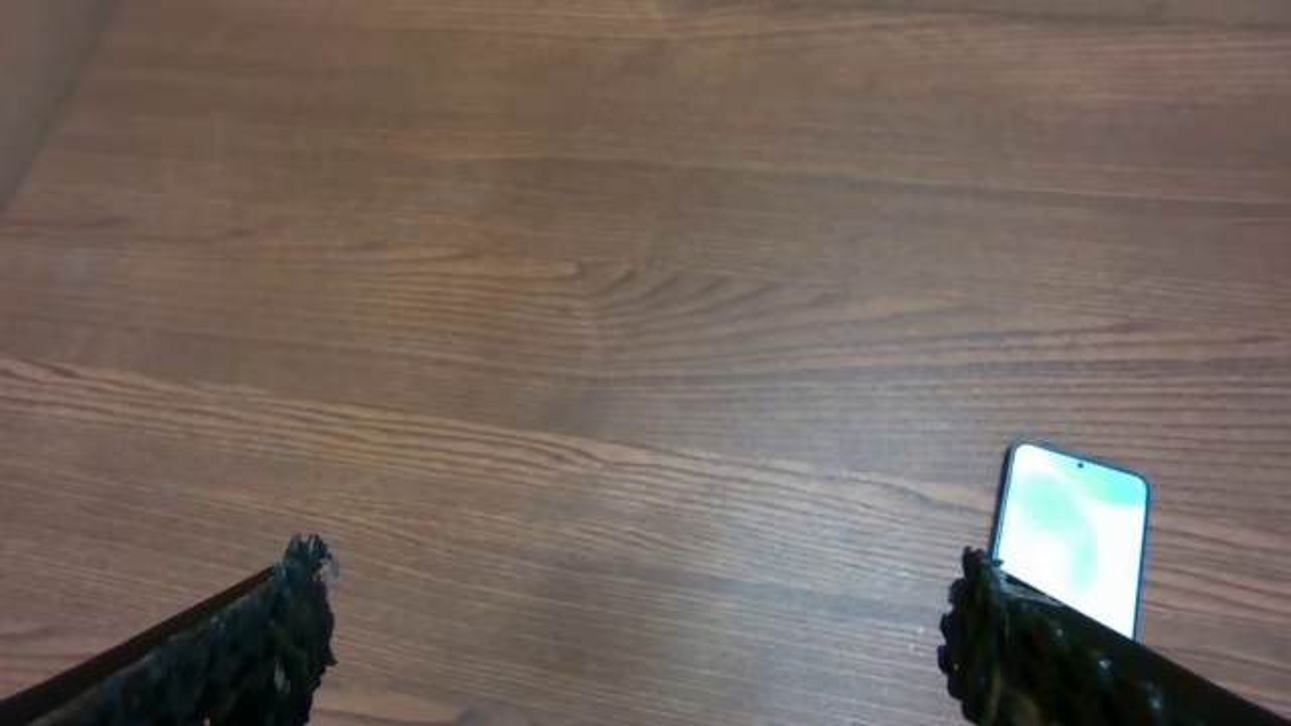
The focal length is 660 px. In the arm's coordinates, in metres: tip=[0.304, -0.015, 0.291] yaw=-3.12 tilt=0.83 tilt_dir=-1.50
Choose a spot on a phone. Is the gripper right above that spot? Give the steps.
Phone: at (1074, 501)
Going straight down, the gripper lands at: (674, 614)
Error right in the image ≈ 0.229 m
Error up in the image ≈ 0.061 m
Image right, in the arm's axes = (cos(yaw), sin(yaw)) = (cos(-3.12), sin(-3.12)) = (-1.000, -0.022)
Image up, in the arm's axes = (-sin(yaw), cos(yaw)) = (0.022, -1.000)
Move = error right * image right + error up * image up = 0.229 * (-1.000, -0.022) + 0.061 * (0.022, -1.000) = (-0.228, -0.066) m
New position = tip + move = (0.304, -0.015) + (-0.228, -0.066) = (0.076, -0.081) m
Distance to move = sqrt((-0.228)^2 + (-0.066)^2) = 0.237 m
Lined up (within 0.02 m)? 0.237 >= 0.02, so no
